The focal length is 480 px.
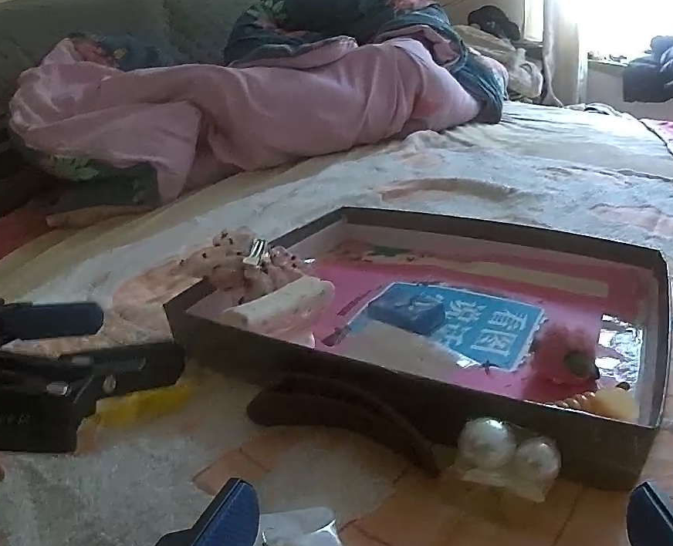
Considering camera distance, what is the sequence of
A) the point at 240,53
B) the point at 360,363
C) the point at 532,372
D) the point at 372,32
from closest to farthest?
1. the point at 360,363
2. the point at 532,372
3. the point at 240,53
4. the point at 372,32

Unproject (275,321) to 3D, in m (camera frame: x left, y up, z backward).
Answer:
(0.036, -0.028, -0.282)

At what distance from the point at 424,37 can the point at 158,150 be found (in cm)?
74.2

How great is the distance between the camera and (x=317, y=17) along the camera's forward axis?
1237 mm

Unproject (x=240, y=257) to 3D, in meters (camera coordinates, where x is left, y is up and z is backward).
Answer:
(0.066, 0.012, -0.323)

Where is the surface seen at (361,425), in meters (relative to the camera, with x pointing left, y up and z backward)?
(-0.011, -0.072, -0.219)

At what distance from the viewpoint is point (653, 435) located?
0.147 m

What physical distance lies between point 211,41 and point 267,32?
0.366 meters

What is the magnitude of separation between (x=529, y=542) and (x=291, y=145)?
78.5cm

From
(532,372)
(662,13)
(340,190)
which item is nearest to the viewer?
(532,372)

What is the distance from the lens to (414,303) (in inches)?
11.46

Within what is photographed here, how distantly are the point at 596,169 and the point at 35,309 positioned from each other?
0.751 meters

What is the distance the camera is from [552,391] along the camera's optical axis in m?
0.229

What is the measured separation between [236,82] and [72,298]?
0.494m

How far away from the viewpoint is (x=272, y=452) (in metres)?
0.220

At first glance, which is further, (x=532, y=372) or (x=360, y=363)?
(x=532, y=372)

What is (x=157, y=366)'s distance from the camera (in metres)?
0.170

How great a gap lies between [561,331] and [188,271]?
9.36 inches

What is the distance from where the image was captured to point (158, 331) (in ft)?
1.155

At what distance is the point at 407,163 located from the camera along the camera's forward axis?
0.772m

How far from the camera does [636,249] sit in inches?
12.60

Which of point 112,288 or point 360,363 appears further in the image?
point 112,288

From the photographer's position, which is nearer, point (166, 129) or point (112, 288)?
point (112, 288)
